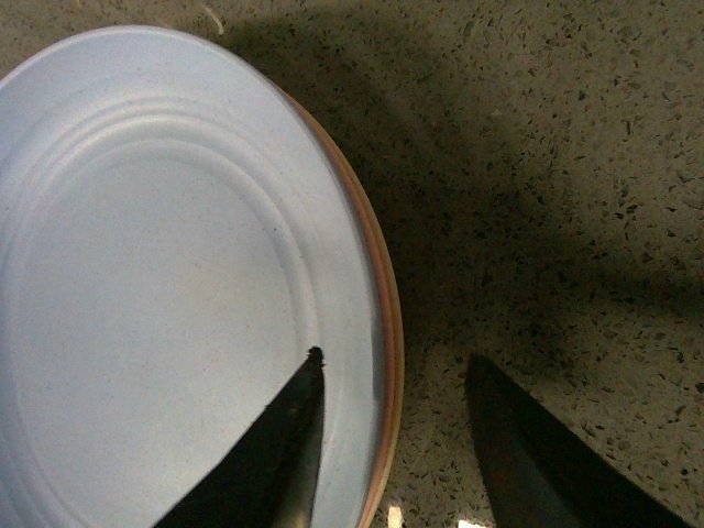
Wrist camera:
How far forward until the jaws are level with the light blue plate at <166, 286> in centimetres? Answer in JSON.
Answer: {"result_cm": 6.3}
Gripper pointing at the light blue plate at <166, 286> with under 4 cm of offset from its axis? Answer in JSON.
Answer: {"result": false}
